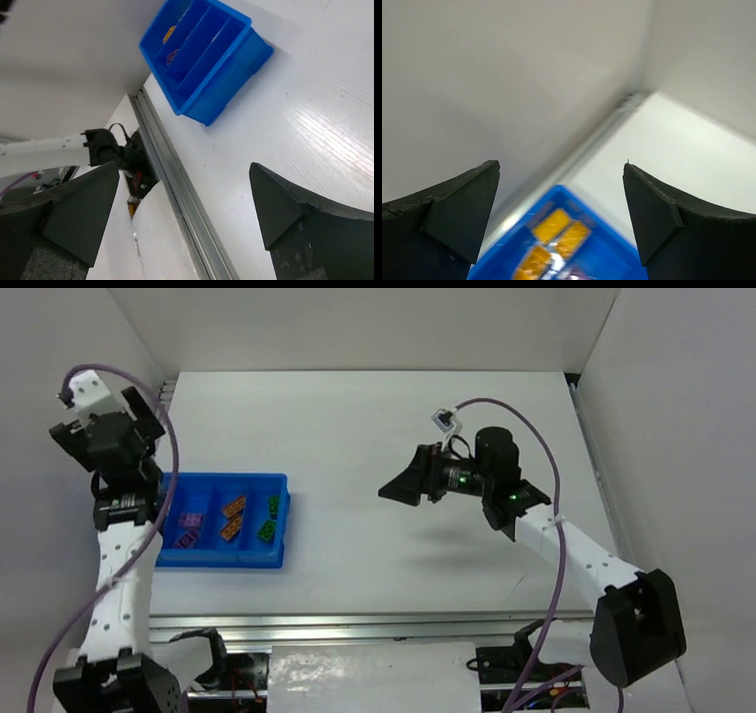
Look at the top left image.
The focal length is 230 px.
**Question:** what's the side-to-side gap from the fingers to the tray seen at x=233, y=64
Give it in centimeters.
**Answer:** Just about 7.4 centimeters to the right.

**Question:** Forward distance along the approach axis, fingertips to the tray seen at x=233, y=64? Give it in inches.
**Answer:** That'd be 10.3 inches.

